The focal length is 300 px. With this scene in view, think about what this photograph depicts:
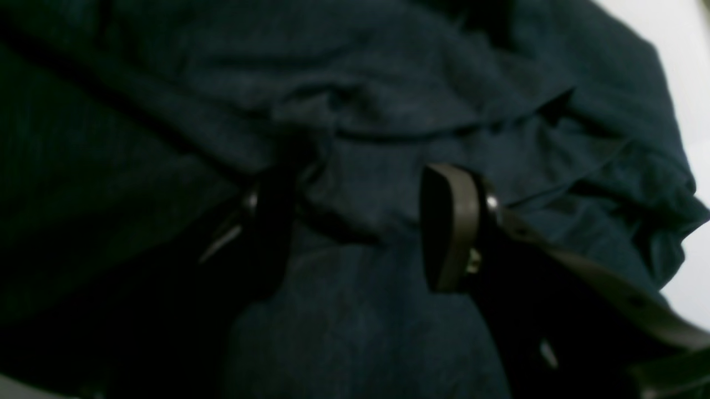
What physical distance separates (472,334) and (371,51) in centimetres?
14.3

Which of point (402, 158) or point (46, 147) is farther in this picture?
point (402, 158)

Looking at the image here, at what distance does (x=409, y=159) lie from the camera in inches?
5.42

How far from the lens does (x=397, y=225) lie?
5.25 inches

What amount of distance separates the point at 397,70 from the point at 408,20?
26mm

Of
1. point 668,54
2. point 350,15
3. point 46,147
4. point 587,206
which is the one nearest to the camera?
point 46,147

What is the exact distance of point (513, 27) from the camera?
0.16 meters

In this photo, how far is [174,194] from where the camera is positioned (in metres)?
0.10

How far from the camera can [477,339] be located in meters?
0.15

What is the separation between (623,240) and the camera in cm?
19.3

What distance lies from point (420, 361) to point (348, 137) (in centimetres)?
10.7

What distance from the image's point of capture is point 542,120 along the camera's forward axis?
6.80 inches

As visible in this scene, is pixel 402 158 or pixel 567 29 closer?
pixel 402 158

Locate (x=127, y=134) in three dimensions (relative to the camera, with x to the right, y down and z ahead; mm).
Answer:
(-74, -22, 95)

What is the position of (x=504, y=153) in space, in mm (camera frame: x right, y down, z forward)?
(76, -26, 160)

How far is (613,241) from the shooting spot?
0.613 feet

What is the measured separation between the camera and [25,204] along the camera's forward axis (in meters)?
0.08

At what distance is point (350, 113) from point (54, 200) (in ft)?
0.33

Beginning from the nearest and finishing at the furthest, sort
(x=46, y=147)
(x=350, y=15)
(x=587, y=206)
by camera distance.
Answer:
(x=46, y=147) → (x=350, y=15) → (x=587, y=206)

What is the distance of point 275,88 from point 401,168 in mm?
61

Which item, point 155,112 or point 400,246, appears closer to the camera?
point 155,112

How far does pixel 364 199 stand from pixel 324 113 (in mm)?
39

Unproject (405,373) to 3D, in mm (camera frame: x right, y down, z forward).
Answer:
(20, 77, 136)
